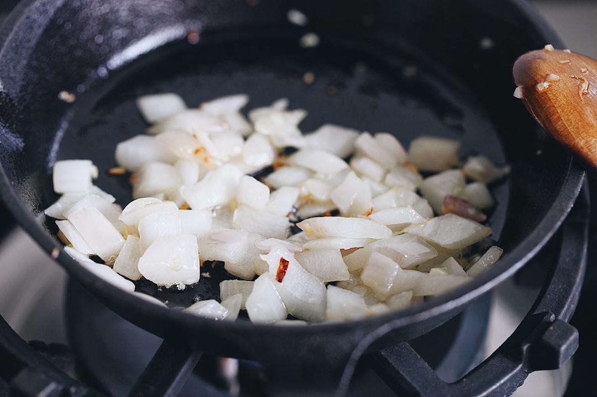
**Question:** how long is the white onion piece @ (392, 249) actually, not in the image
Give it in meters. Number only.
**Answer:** 0.030

